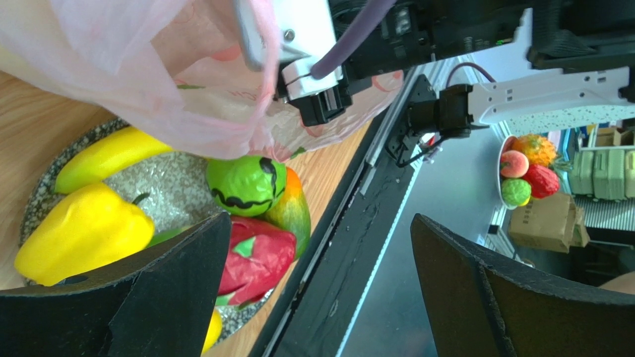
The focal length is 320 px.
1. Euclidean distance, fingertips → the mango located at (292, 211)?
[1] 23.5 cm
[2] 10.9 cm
[1] 23.5 cm
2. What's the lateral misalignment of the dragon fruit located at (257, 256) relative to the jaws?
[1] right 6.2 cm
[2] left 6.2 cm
[2] left 6.2 cm
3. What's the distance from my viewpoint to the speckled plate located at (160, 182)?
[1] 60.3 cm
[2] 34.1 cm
[2] 34.1 cm
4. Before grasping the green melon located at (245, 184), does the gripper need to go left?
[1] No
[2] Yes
[2] Yes
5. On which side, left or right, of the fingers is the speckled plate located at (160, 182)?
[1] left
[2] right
[1] left
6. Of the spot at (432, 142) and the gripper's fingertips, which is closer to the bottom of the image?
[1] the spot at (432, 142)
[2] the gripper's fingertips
[2] the gripper's fingertips
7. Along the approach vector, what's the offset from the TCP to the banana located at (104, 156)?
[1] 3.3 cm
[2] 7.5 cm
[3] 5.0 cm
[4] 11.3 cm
[4] 11.3 cm
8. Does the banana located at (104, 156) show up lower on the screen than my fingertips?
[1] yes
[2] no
[2] no
